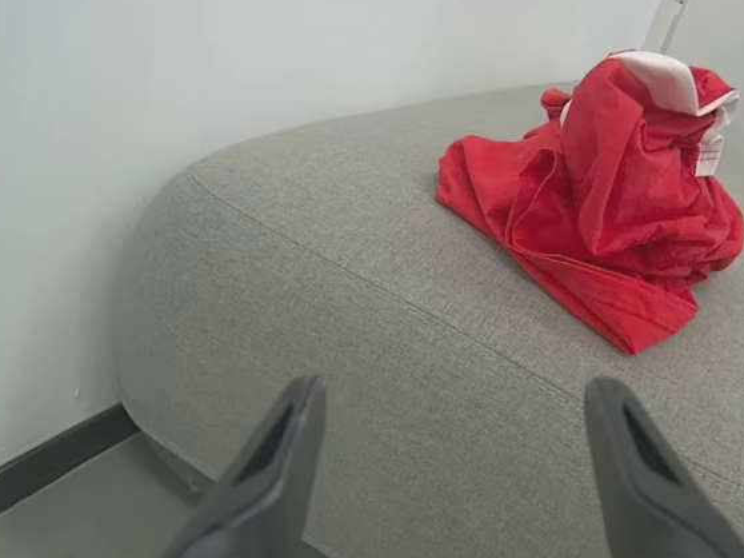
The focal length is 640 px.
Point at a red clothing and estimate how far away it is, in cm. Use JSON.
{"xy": [598, 196], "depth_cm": 39.6}
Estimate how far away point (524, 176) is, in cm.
43.2
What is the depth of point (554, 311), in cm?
42.5
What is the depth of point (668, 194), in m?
0.415
